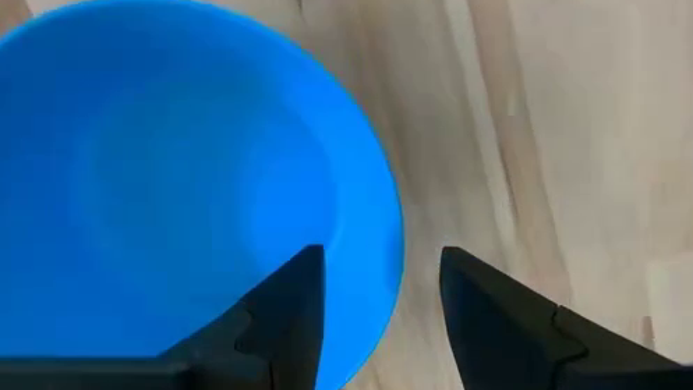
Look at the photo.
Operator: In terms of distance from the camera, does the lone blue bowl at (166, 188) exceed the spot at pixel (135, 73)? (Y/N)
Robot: Y
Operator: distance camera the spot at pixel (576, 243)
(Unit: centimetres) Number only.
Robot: 18
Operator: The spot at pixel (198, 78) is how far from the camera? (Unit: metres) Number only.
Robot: 0.15
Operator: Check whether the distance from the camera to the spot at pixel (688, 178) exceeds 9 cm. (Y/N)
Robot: Y
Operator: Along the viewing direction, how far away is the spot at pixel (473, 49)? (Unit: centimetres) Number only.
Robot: 16
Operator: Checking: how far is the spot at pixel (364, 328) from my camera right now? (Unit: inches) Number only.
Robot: 5
